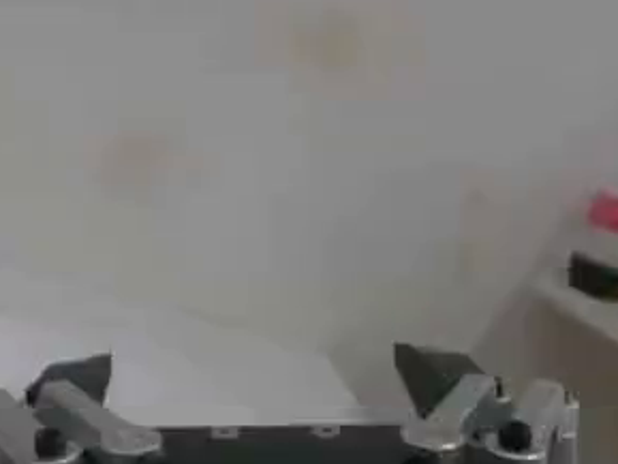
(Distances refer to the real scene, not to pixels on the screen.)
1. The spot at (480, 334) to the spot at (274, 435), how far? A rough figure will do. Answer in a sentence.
The distance is about 71 cm.
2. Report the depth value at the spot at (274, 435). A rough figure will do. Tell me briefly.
Roughly 14 cm from the viewpoint.
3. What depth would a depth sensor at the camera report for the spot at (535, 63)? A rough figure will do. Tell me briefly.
About 75 cm.
